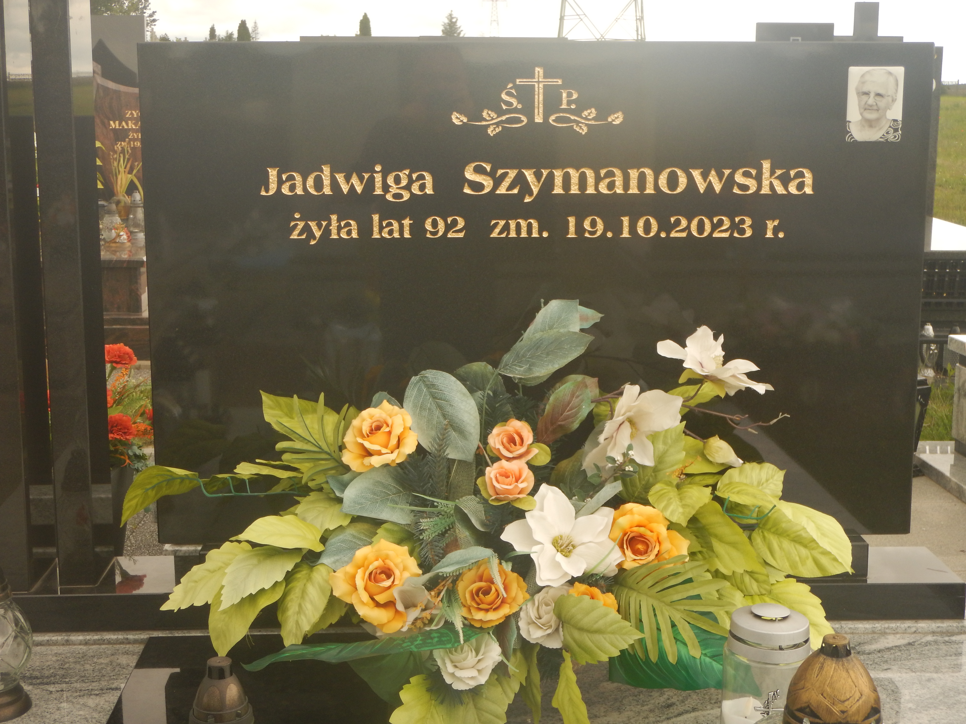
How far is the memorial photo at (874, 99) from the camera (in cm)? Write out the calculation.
Opposite edges: (874, 67), (874, 141)
True span ≈ 11.5 cm
Apparent span = 141 - 67 = 74 px
Focal length ≈ 1450 px
Distance = focal length * true span / apparent span = 1450 * 11.5 / 74 = 225.3 cm
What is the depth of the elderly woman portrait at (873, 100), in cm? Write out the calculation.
Opposite edges: (873, 68), (873, 141)
True span ≈ 11.4 cm
Apparent span = 141 - 68 = 73 px
Distance = focal length * true span / apparent span = 1450 * 11.4 / 73 = 226.4 cm
